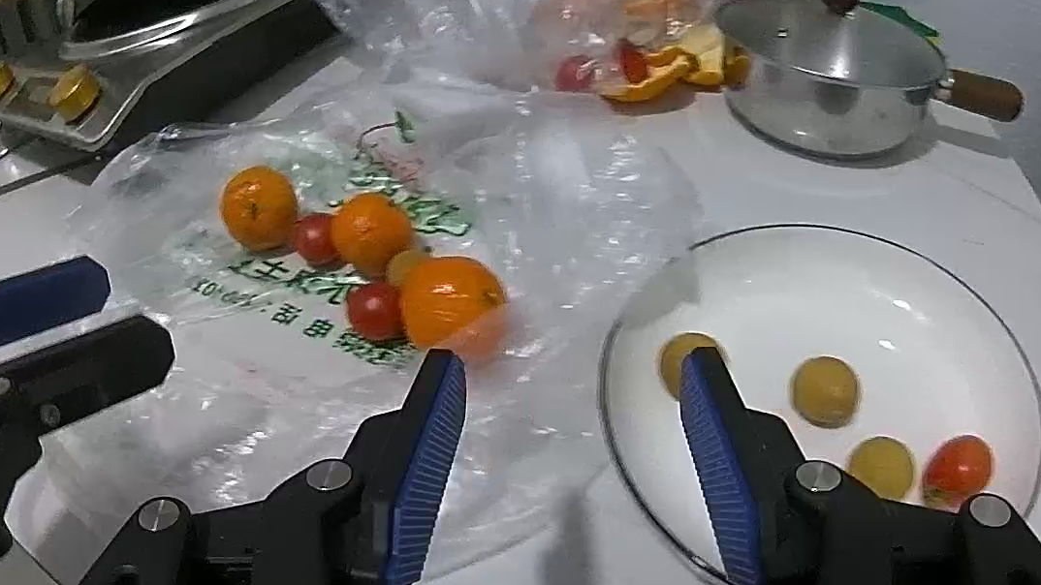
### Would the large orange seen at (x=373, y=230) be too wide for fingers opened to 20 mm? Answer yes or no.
yes

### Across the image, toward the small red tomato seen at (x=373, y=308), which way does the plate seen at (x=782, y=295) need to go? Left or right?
left

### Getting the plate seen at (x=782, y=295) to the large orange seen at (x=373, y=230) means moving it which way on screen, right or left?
left

